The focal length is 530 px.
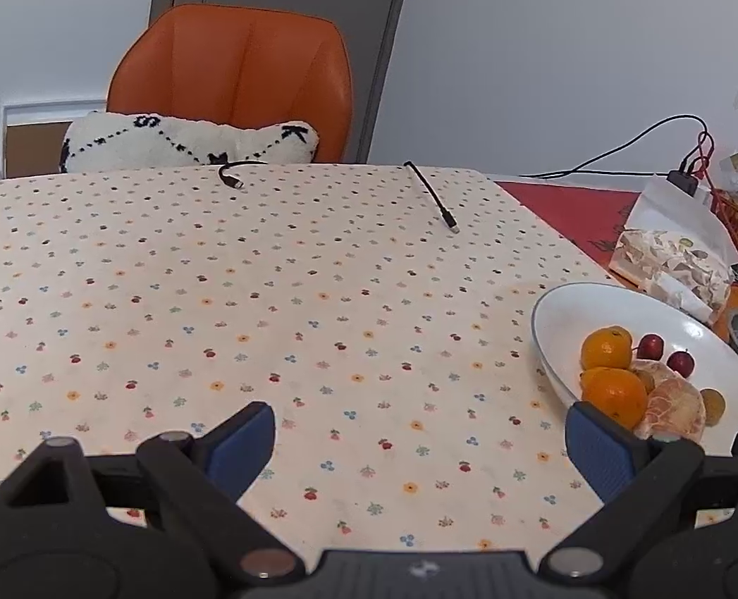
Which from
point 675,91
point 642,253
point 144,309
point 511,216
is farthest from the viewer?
point 675,91

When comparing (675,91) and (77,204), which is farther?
(675,91)

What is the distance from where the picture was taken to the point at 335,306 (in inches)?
15.41

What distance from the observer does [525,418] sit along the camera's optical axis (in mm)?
322

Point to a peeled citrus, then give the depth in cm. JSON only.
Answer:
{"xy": [672, 414], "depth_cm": 29.7}

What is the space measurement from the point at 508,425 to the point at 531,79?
3.789 feet

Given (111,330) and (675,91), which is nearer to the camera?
(111,330)

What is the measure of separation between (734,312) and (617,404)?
0.747ft

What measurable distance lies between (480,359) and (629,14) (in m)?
0.99

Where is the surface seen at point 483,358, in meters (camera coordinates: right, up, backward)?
(0.081, -0.042, -0.369)

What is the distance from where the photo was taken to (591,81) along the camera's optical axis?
3.451 ft

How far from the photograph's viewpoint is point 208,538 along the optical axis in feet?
0.22

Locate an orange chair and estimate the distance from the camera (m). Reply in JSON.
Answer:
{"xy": [235, 79], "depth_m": 0.936}

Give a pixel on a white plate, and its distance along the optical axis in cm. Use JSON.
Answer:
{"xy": [560, 308], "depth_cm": 38.7}

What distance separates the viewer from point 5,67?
1243mm

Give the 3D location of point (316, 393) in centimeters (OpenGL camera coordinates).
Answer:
(-3.2, -5.6, -31.1)

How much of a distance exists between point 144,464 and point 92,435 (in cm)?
19.8

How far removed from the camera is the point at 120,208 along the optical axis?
0.46m

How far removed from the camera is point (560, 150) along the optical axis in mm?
1168

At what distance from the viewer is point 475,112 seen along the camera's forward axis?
1.43 m
